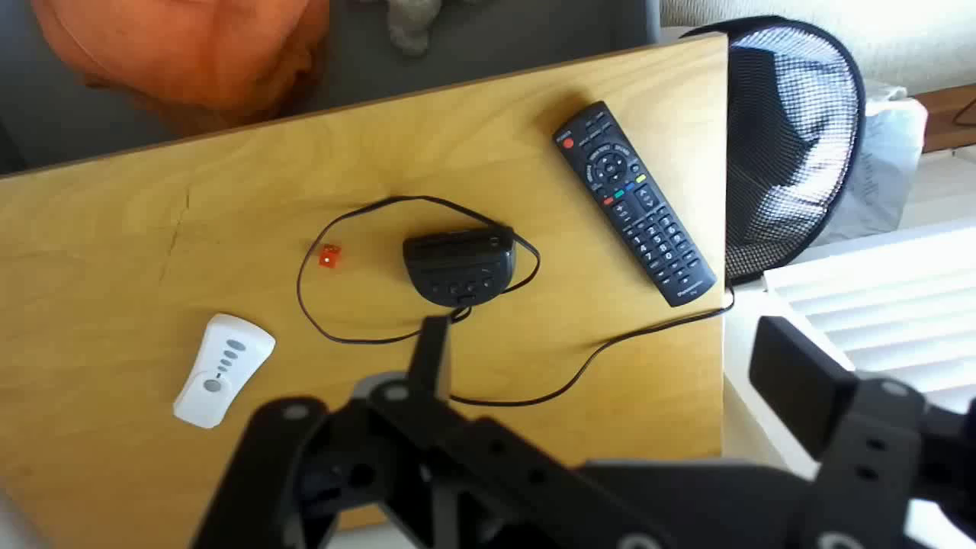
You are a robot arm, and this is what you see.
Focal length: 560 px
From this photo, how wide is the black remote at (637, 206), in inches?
2.1in
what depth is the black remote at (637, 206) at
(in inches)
20.0in
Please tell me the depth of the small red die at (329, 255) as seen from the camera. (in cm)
52.3cm
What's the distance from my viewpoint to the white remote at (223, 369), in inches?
21.8in
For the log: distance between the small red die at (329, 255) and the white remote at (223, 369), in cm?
16.2cm
